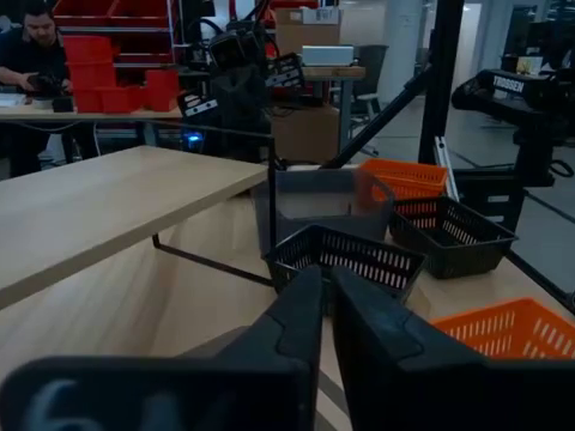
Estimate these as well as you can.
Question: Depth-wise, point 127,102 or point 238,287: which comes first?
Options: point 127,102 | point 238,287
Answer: point 238,287

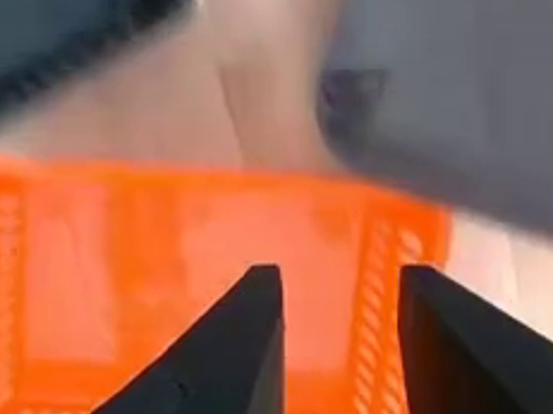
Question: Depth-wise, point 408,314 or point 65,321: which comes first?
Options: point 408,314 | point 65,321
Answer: point 408,314

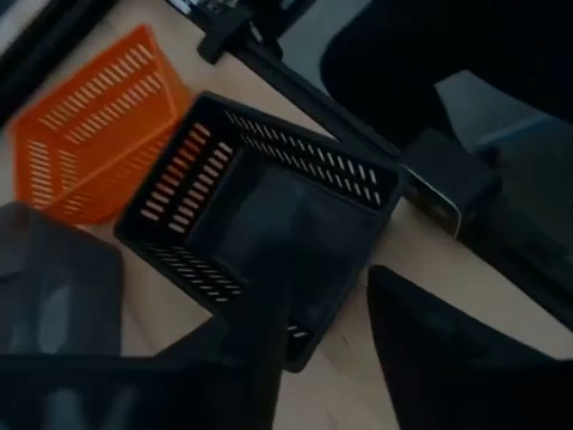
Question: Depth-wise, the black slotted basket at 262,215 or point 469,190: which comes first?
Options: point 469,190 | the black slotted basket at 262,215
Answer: point 469,190

